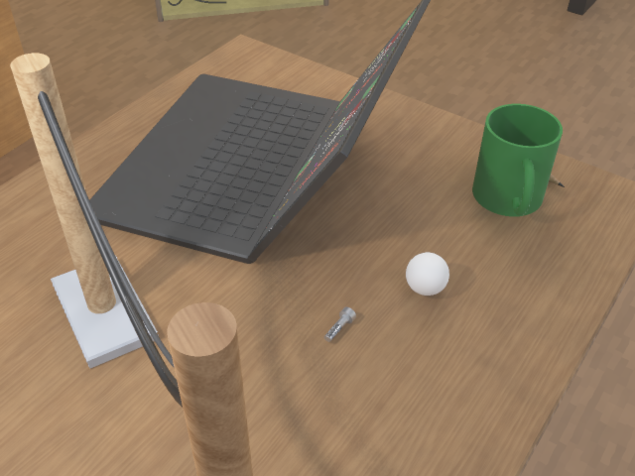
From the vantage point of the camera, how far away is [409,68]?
2.272 m

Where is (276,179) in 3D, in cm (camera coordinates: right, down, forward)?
(-4.7, -6.7, 85.4)

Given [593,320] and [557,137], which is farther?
[557,137]

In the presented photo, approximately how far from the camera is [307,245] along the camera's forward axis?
79.5cm

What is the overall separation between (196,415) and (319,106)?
2.203ft

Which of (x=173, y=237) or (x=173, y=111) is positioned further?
(x=173, y=111)

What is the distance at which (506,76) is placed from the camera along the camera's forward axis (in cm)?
224.3

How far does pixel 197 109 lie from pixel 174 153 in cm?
9.4

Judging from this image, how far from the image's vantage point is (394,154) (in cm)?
91.1

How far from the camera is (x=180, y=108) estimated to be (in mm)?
958

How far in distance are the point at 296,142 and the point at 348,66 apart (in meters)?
1.437

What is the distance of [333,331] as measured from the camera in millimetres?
697

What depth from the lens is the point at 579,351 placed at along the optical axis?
0.695 meters

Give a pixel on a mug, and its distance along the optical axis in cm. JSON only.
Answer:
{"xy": [514, 161], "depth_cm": 77.9}

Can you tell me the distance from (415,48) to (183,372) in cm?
217.8

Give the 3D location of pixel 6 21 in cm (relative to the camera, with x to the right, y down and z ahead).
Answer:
(-75.4, -52.5, 179.4)

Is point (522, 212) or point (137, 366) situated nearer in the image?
point (137, 366)

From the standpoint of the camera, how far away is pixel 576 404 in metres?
1.408

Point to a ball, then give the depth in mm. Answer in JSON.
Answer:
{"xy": [427, 274], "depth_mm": 715}
